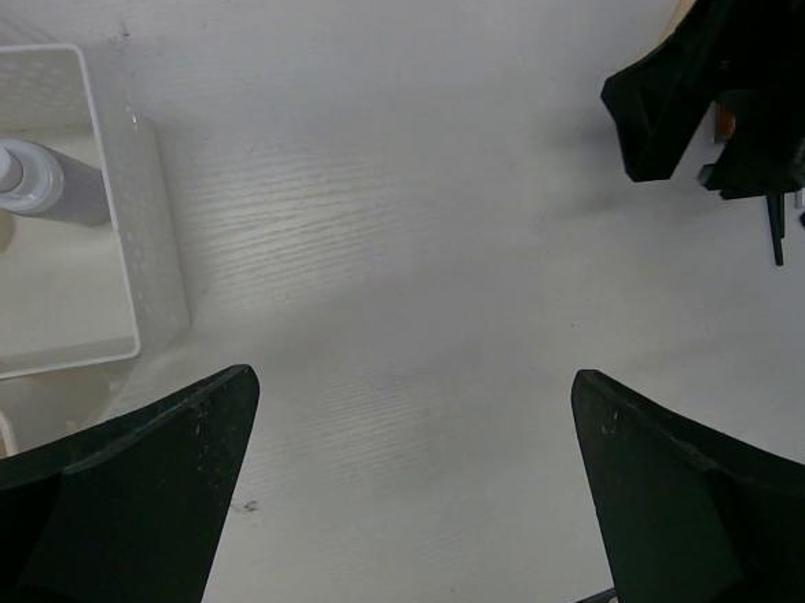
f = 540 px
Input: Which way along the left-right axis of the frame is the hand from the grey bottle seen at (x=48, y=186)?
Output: Right
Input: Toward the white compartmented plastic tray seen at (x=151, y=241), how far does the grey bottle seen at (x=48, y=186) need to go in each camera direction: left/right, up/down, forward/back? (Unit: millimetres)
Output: Right by 20 millimeters, then down by 16 millimeters, then forward by 40 millimeters
